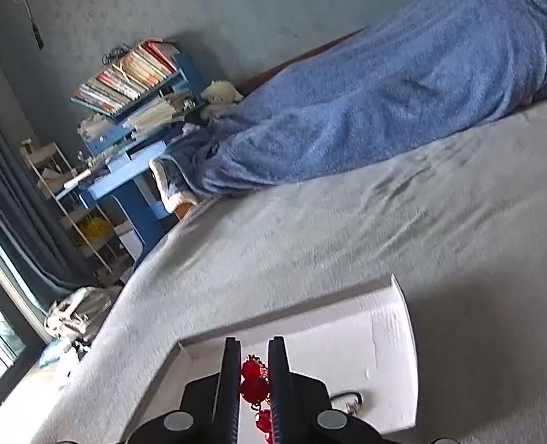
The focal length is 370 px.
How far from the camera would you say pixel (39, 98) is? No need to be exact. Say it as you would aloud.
Seven feet
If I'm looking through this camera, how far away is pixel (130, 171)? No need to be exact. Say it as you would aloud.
Five feet
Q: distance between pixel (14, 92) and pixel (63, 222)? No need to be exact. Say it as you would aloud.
Four feet
